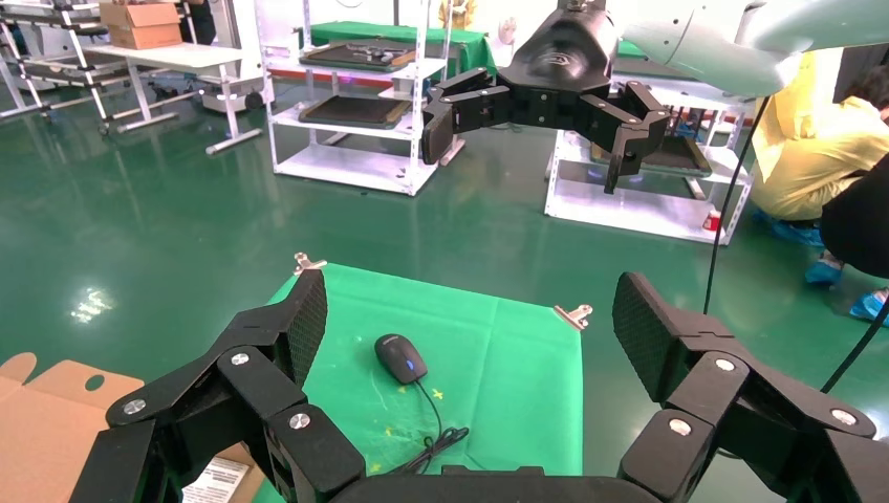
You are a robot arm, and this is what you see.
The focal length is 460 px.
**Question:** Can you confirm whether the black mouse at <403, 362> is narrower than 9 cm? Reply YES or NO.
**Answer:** YES

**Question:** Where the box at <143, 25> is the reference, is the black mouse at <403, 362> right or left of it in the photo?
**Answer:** right

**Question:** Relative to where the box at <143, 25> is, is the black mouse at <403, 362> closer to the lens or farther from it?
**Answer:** closer

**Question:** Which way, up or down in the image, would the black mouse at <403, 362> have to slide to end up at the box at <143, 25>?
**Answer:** up

